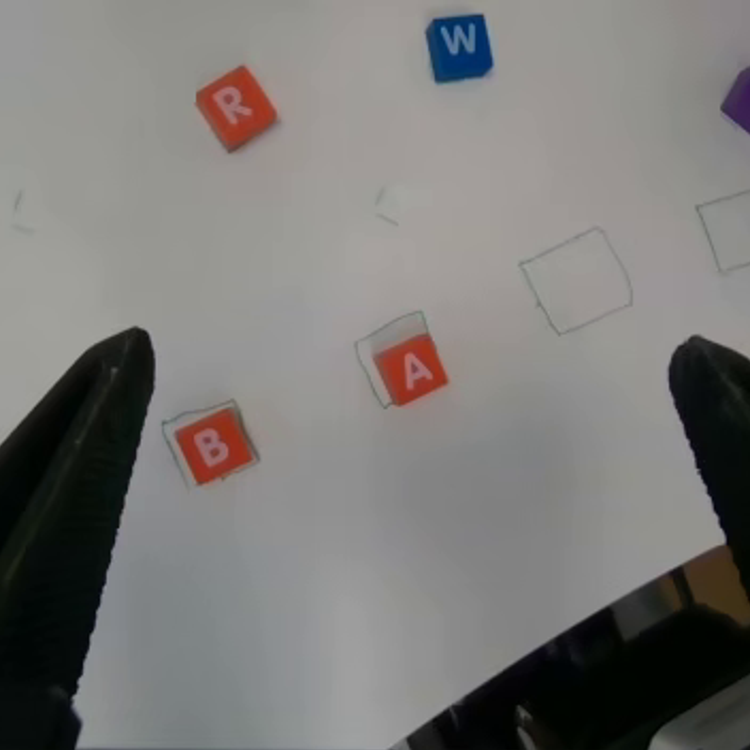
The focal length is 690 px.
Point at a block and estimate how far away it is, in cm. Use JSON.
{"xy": [235, 107], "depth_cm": 34.4}
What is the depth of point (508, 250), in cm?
39.2
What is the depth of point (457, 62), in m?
0.37
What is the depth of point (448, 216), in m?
0.38
